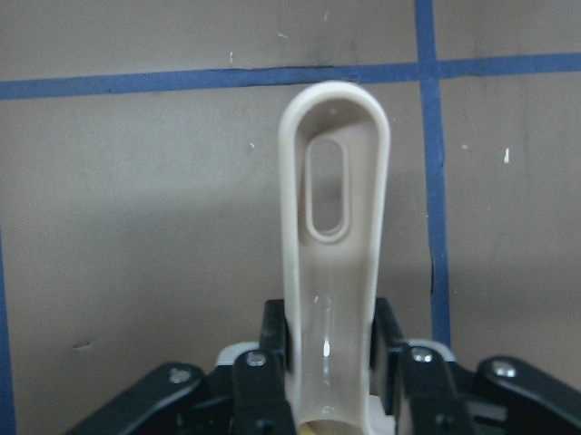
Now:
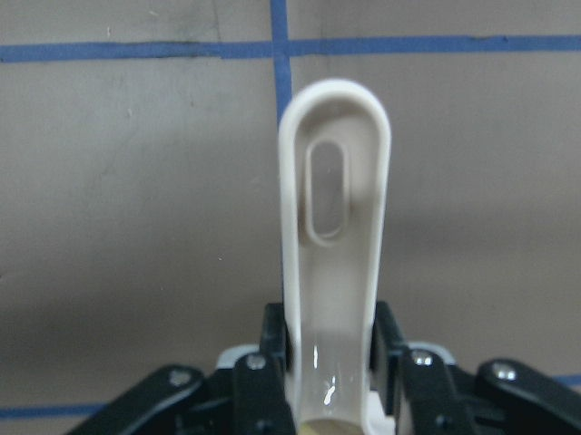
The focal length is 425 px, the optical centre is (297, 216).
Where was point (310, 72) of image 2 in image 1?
[462, 95]
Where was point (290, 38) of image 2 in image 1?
[438, 58]
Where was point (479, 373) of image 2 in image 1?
on the gripper
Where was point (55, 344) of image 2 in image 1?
hidden
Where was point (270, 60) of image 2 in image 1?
[416, 83]
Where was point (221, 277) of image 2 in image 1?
hidden
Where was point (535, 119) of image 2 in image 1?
out of view
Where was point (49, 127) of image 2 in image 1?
[158, 165]
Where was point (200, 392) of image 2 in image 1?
on the gripper
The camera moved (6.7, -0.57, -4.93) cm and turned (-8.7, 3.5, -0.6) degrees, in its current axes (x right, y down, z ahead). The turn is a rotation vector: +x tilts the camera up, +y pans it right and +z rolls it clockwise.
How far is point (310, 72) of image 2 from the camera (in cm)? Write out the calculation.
Same point in image 1: (462, 95)
Lens distortion: small
Without the rotation = (462, 95) rotated by (8.7, -3.5, 0.6) degrees = (443, 27)
Parallax in x = 443 − 310 = 133 px
Pixels from centre = 443 − 297 = 146 px
Depth = (focal length × move right − pixels from centre × move ahead) ÷ parallax = (425 × 6.7 − 146 × (-4.93)) ÷ 133 = (2847.5 − (-719.78)) ÷ 133 = 3567.28 ÷ 133 = 26.8 cm
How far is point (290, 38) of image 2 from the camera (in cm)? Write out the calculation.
Same point in image 1: (438, 58)
Lens distortion: small
Without the rotation = (438, 58) rotated by (8.7, -3.5, 0.6) degrees = (421, -15)
Parallax in x = 421 − 290 = 131 px
Pixels from centre = 421 − 297 = 124 px
Depth = (focal length × move right − pixels from centre × move ahead) ÷ parallax = (425 × 6.7 − 124 × (-4.93)) ÷ 131 = (2847.5 − (-611.32)) ÷ 131 = 3458.82 ÷ 131 = 26.4 cm
